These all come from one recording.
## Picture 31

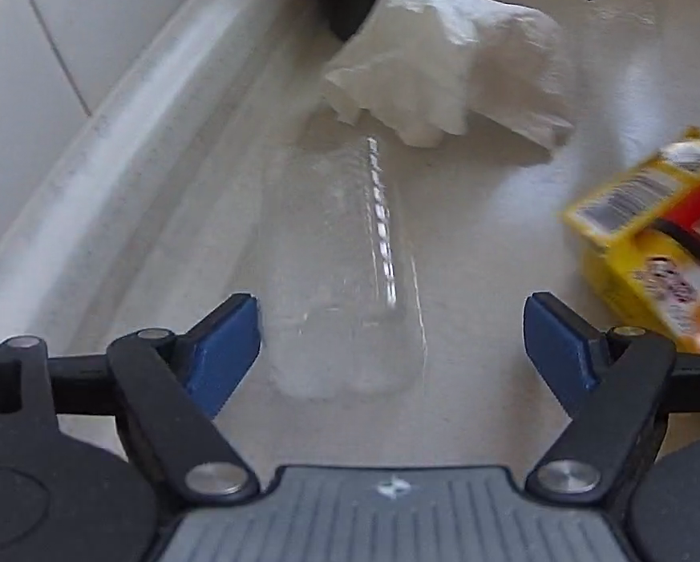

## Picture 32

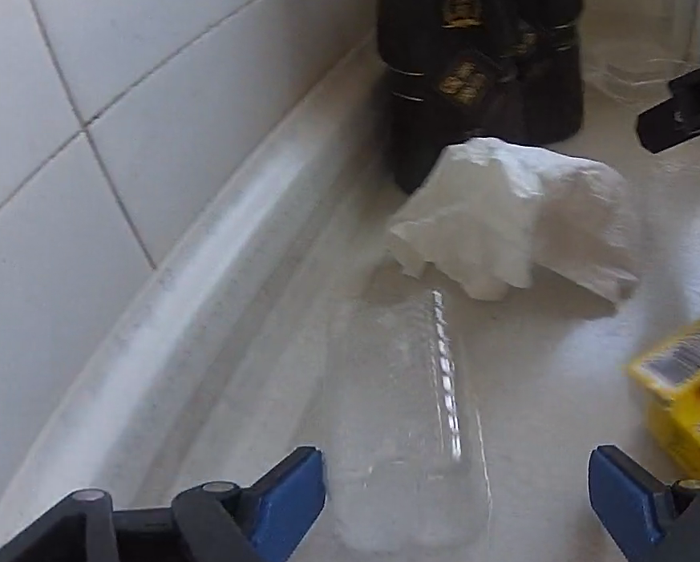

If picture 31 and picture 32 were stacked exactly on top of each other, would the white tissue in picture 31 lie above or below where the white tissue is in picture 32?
above
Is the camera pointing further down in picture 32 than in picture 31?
no
